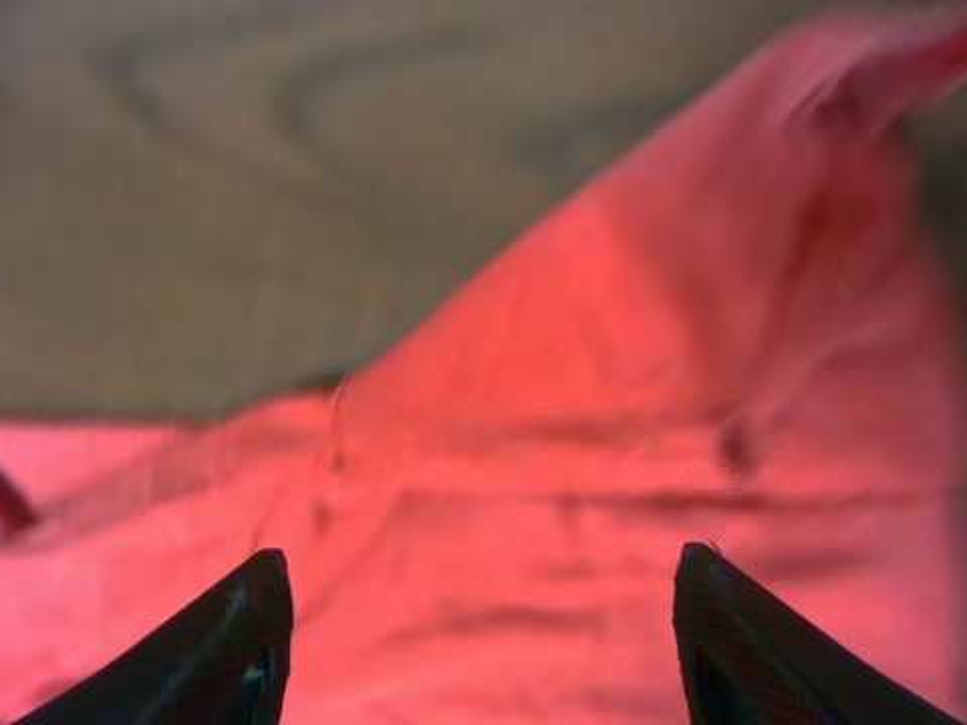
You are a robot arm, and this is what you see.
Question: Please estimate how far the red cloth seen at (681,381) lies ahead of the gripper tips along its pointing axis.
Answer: 11.0 centimetres

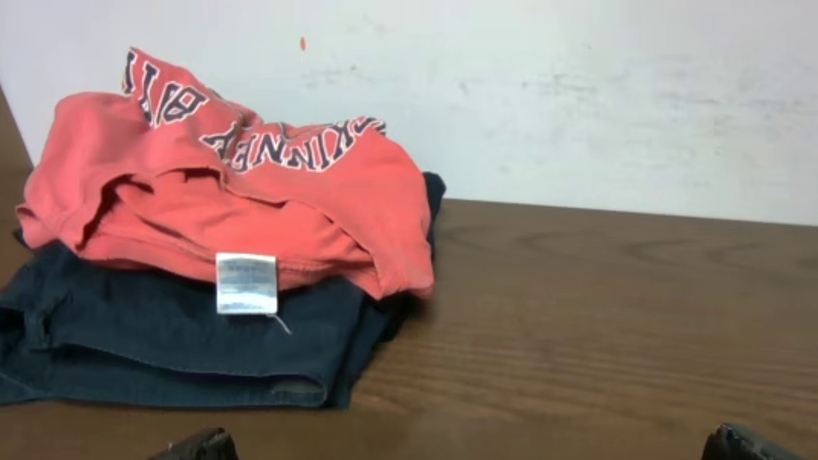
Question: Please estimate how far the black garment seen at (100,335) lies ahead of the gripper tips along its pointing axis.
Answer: 15.4 centimetres

